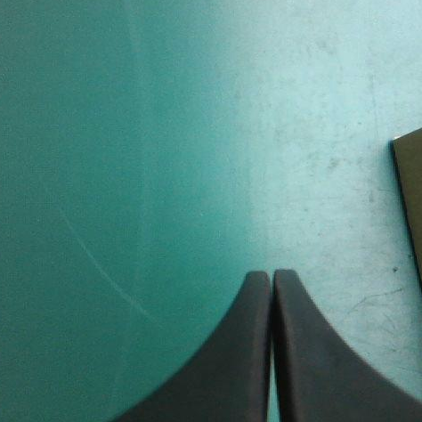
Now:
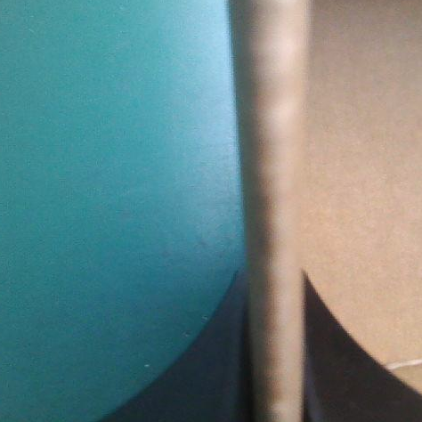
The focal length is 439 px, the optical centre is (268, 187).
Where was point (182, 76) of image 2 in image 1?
[389, 58]
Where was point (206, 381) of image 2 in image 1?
on the gripper
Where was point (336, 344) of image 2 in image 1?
on the gripper
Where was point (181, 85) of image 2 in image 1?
[388, 66]
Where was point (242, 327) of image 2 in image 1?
on the gripper
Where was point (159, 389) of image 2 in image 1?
on the gripper
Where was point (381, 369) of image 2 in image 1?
on the gripper
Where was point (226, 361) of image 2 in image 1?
on the gripper
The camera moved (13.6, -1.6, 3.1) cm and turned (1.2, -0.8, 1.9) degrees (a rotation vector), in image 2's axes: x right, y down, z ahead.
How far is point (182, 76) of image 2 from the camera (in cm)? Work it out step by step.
Same point in image 1: (389, 58)
Lens distortion: small
Without the rotation = (389, 58) rotated by (-1.2, 0.8, -1.9) degrees = (391, 63)
Disparity in x = 391 - 182 = 209 px
Pixels from centre = 391 - 268 = 123 px
Depth = (focal length × move right - pixels from centre × move ahead) / disparity = (439 × 13.6 - 123 × 3.1) / 209 = (5970.4 - 381.3) / 209 = 5589.1 / 209 = 26.7 cm
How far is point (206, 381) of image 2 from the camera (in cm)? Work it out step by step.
Same point in image 1: it moves with the camera, so can't triangulate
Depth ≈ 6.9 cm
